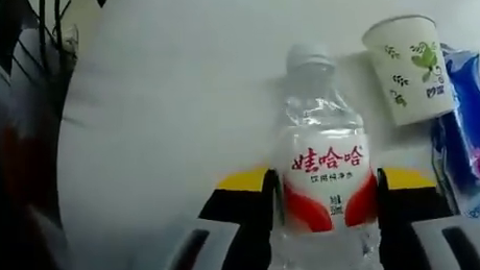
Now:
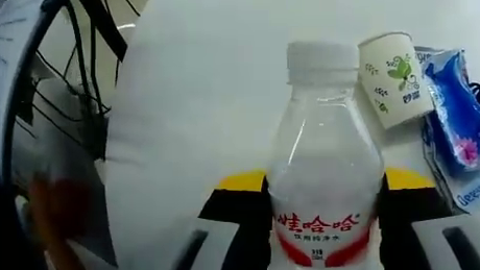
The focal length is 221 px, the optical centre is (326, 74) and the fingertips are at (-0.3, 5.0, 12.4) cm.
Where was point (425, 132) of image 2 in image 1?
[436, 137]
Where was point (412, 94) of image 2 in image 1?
[437, 88]
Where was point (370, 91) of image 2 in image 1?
[386, 78]
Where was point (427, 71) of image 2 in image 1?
[446, 67]
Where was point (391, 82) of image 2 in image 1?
[414, 71]
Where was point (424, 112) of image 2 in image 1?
[443, 111]
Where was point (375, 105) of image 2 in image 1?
[388, 97]
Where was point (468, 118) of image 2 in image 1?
out of view
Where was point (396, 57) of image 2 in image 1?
[421, 43]
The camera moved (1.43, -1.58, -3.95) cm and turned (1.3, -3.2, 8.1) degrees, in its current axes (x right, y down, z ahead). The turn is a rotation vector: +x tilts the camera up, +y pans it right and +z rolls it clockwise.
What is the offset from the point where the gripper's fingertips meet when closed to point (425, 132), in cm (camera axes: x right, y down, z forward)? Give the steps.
Match in image 1: (436, 137)
Lens distortion: too large to triangulate
Depth by eye ≈ 21.9 cm
Right of the camera ≈ 10.9 cm
Down from the camera ≈ 6.4 cm
From the fingertips = (right, down, depth) − fingertips = (10.9, 6.4, 21.9) − (-0.3, 5.0, 12.4) = (11.2, 1.4, 9.5) cm
Would closing now pinch that exact spot? no
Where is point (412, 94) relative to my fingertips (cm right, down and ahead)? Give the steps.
Match in image 1: (437, 88)
Lens distortion: too large to triangulate
Depth by eye ≈ 18.2 cm
Right of the camera ≈ 7.6 cm
Down from the camera ≈ 1.7 cm
From the fingertips = (right, down, depth) − fingertips = (7.6, 1.7, 18.2) − (-0.3, 5.0, 12.4) = (7.9, -3.3, 5.8) cm
Would closing now pinch that exact spot? no
